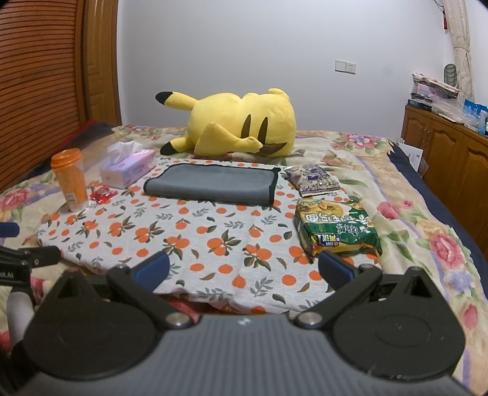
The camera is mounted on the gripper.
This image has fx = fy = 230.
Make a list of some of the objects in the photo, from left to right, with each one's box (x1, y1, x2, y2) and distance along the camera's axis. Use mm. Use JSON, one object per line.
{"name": "orange plastic cup", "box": [51, 148, 88, 212], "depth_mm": 369}
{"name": "red candy wrapper", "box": [90, 186, 118, 204], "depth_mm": 476}
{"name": "pink tissue box", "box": [100, 150, 155, 189], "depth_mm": 508}
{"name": "gray folded cloth", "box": [144, 164, 281, 206], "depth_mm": 508}
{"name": "yellow plush toy", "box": [156, 88, 296, 157], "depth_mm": 723}
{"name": "green snack bag", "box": [294, 198, 382, 256], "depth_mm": 357}
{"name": "white light switch", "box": [335, 60, 346, 72], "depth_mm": 1426}
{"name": "white light switch", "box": [345, 62, 356, 74], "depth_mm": 1419}

